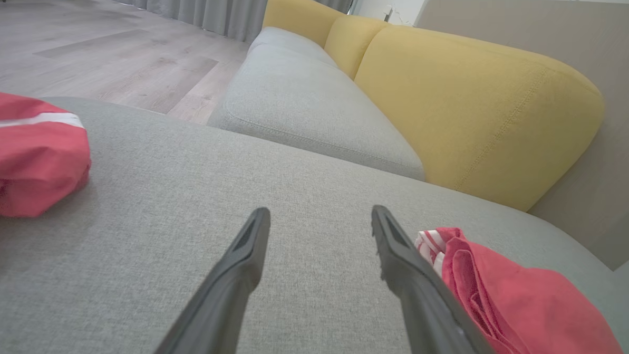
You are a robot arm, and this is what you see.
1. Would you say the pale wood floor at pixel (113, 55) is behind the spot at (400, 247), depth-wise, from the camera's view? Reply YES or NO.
YES.
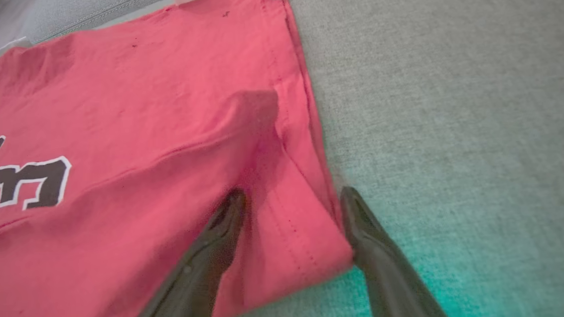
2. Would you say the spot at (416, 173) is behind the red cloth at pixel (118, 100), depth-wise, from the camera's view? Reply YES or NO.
NO.
